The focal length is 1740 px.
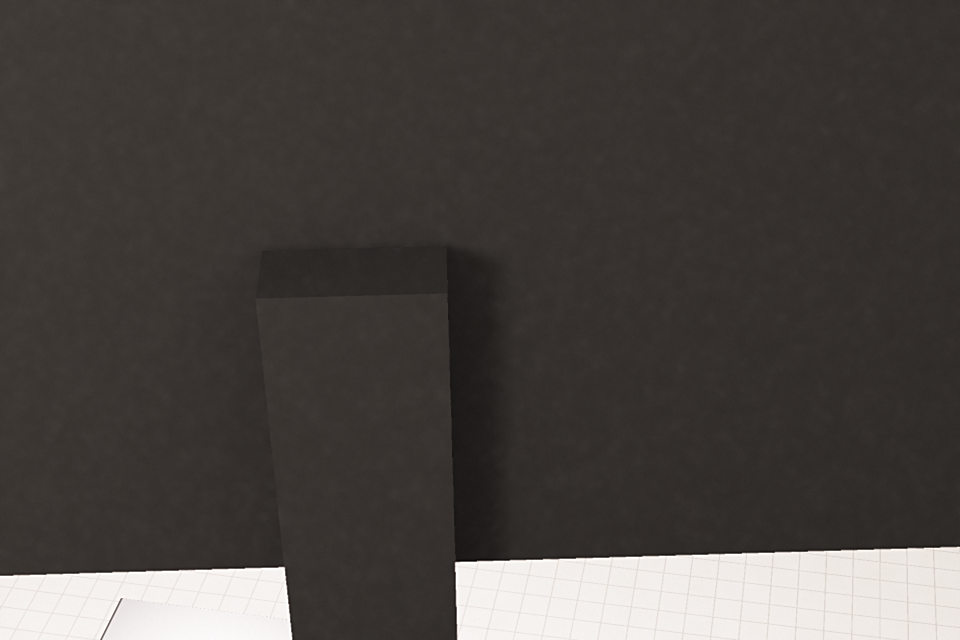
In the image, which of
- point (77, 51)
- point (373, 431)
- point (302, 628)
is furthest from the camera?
point (302, 628)

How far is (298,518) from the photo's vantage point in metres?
0.546

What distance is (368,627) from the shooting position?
57.5 centimetres

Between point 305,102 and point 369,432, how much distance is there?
0.103 meters

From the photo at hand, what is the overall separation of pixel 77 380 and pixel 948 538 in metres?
0.297

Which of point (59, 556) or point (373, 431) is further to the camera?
point (59, 556)

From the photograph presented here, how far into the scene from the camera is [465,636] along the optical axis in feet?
6.097

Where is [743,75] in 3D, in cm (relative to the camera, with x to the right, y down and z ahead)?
(7.4, -6.9, 49.0)

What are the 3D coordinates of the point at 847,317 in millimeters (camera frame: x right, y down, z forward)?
(114, -1, 540)

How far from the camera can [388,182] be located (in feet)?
1.663

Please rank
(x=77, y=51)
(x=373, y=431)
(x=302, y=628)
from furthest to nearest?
(x=302, y=628) → (x=373, y=431) → (x=77, y=51)

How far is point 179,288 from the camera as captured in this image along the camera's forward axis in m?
0.526

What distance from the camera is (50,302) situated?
528 mm

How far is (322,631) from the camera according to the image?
0.575 meters

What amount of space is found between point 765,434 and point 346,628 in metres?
0.152

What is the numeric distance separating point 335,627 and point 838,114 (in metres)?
0.233

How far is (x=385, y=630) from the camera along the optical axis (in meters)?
0.576

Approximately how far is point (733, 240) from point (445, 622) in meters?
0.161

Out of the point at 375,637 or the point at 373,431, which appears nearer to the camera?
the point at 373,431

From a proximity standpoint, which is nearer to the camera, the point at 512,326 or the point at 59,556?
the point at 512,326

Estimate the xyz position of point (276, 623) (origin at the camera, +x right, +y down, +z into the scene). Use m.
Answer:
(-0.092, 0.137, 0.781)

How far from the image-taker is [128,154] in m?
0.499

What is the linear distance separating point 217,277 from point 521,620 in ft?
4.591
